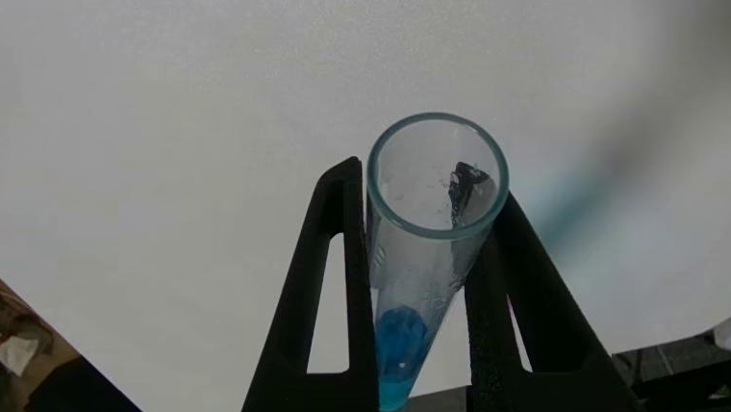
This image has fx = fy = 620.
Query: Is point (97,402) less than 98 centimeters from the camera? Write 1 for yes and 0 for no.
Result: 0
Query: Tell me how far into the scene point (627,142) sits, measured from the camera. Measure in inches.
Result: 8.7
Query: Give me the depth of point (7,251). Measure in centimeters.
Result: 41.2
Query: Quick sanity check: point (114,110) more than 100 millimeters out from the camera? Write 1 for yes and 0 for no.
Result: 1
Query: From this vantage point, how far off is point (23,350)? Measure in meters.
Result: 2.215
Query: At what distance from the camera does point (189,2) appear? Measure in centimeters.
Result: 25.1
